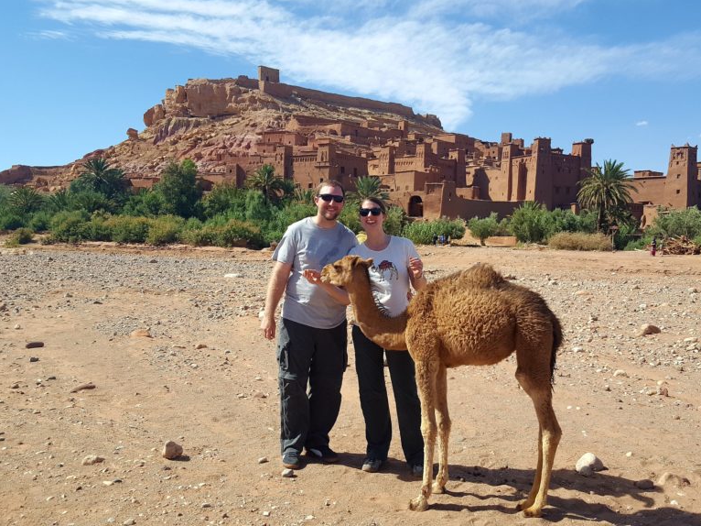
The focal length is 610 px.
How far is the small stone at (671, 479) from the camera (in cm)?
435.2
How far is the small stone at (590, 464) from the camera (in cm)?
452.7
